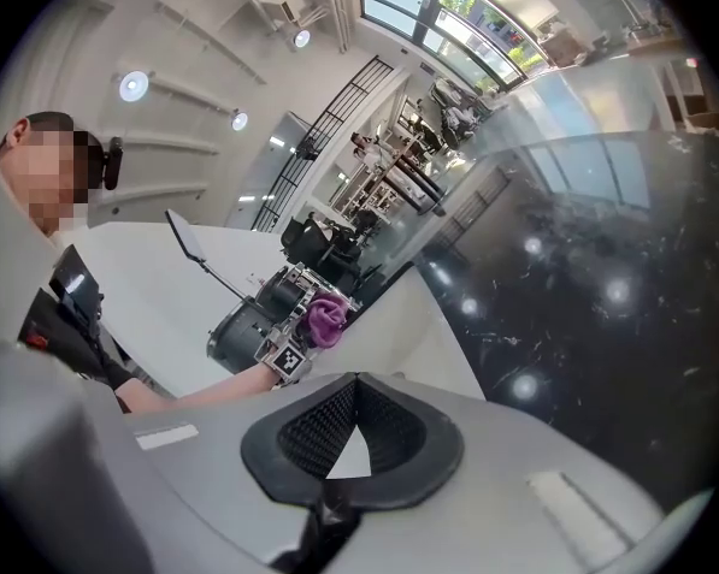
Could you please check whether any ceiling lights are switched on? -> Yes, there are lights switched on at the ceiling.
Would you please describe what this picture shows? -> A wide-angle view of a bright indoor workspace shows a person at the left reaching out with a gripper device near a purple cloth, with a dark, glossy surface on the right and chairs and tables in the background.
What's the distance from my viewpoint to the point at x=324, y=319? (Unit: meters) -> The point at x=324, y=319 is at a depth of 0.365 meters.
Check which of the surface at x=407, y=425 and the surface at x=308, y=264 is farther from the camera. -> Measured from the camera, the farther of the surface at x=407, y=425 and the surface at x=308, y=264 is the surface at x=308, y=264.
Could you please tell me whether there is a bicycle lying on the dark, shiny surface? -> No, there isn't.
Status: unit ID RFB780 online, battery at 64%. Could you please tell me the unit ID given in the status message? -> The unit ID is RFB780.
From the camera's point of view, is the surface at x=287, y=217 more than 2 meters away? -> yes
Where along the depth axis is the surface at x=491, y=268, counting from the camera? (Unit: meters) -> Judging by eye, the surface at x=491, y=268 is 0.152 meters from the camera.
